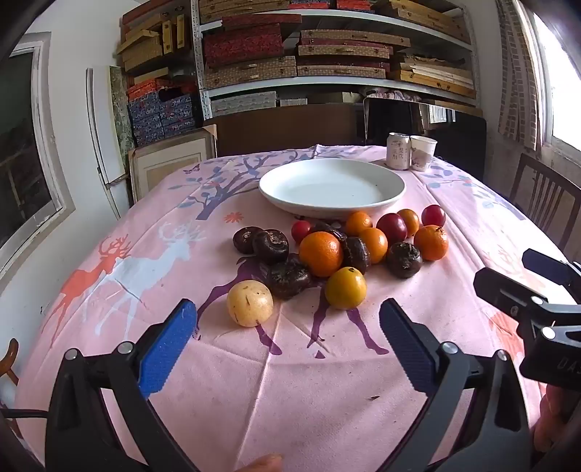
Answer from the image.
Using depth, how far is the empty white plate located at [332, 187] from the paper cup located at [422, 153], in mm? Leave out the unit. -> 279
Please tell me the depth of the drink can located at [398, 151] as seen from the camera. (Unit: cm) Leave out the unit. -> 47.4
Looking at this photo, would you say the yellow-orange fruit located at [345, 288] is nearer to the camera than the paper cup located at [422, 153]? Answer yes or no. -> yes
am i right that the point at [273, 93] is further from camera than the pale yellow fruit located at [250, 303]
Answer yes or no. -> yes
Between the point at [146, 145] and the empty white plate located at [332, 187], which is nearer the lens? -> empty white plate located at [332, 187]
